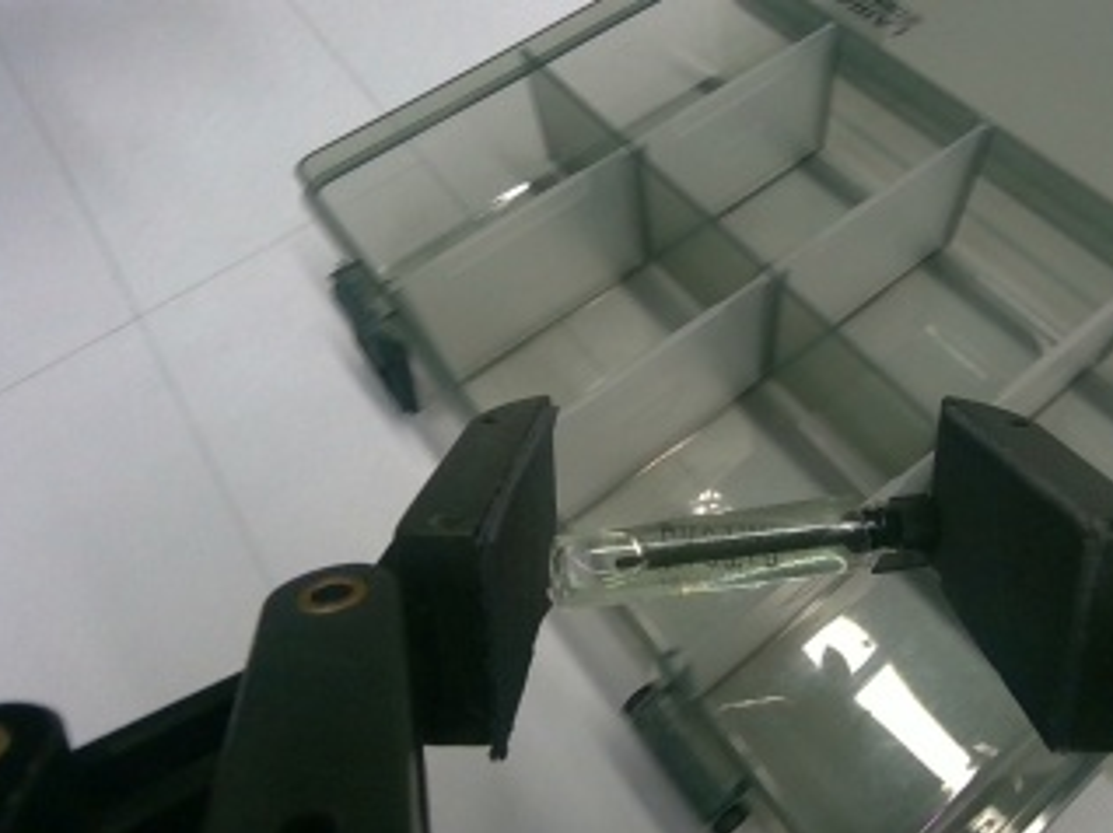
Q: Estimate depth: the small vial. In mm, please. Use a full sentence.
A: The distance between the camera and the small vial comes out to 87mm.
